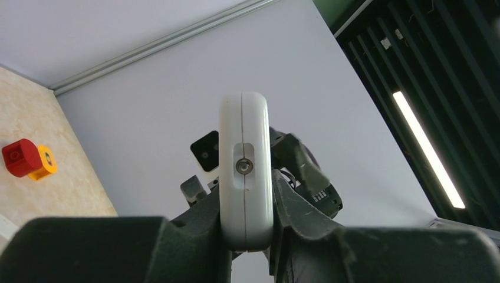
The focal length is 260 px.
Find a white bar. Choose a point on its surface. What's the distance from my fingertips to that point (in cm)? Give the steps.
Where the fingertips would meet: pixel (254, 174), depth: about 14.9 cm
White bar: pixel (450, 190), depth: about 228.8 cm
Ahead = object depth - fingertip depth = 228.8 - 14.9 = 213.9 cm
Right of the fingertips: about 178.5 cm
Down from the fingertips: about 42.2 cm
Straight-line distance = sqrt(ahead^2 + right^2 + down^2) = sqrt(213.9^2 + 178.5^2 + 42.2^2) = 281.8 cm
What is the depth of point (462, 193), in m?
2.255
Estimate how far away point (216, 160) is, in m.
0.320
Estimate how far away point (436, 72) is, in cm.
192.0
